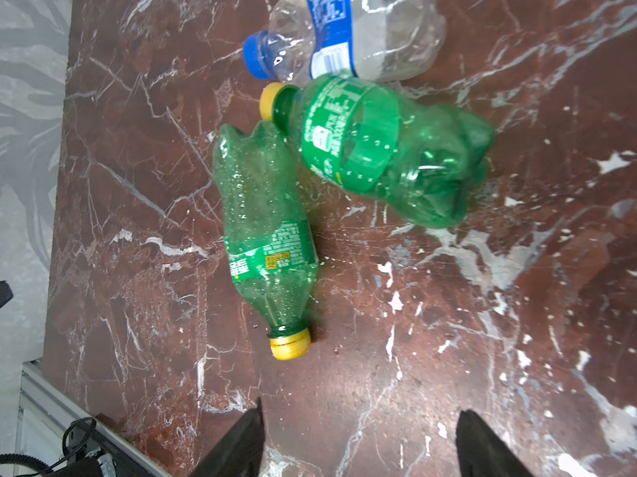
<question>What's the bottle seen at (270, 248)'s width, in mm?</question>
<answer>About 58mm, judging by the image.</answer>
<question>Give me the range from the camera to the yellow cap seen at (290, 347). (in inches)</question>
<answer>I'd say 8.4in.</answer>
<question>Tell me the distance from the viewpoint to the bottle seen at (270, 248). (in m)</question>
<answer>0.193m, roughly.</answer>
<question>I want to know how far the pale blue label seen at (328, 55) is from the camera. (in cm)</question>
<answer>Depth: 19.1cm.</answer>
